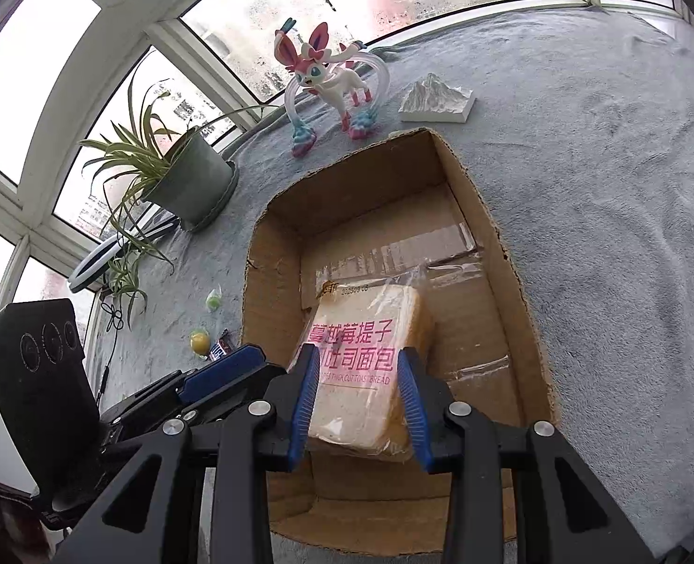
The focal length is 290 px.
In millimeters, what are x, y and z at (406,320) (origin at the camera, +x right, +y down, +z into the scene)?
(32, 21, 152)

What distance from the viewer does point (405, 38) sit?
15.72 inches

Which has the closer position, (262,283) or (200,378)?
(200,378)

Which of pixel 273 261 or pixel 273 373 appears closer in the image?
pixel 273 373

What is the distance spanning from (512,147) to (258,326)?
0.898 feet

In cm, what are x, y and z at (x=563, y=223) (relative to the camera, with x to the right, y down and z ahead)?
(16.5, -4.4, 17.1)

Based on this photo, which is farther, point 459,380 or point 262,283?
point 262,283

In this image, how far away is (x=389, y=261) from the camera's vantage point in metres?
0.230

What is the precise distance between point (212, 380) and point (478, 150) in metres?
0.289

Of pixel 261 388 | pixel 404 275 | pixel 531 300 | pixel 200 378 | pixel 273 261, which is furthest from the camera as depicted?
pixel 273 261

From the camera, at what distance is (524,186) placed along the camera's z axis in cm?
19.9

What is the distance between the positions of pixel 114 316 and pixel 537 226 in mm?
775

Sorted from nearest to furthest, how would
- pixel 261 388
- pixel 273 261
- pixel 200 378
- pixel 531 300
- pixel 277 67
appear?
pixel 261 388, pixel 200 378, pixel 531 300, pixel 273 261, pixel 277 67

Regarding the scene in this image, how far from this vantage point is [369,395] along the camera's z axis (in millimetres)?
140

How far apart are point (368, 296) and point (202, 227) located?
0.376 metres

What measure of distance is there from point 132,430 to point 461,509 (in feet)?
0.570

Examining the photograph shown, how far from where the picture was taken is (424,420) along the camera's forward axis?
74 mm

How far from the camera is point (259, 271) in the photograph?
232 millimetres

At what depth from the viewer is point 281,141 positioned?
43.1cm

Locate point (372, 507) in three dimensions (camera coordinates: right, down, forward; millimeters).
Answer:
(16, 152, 151)

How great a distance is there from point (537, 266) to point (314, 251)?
0.643 feet

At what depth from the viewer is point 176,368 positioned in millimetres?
331

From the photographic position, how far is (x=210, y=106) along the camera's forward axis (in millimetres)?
473
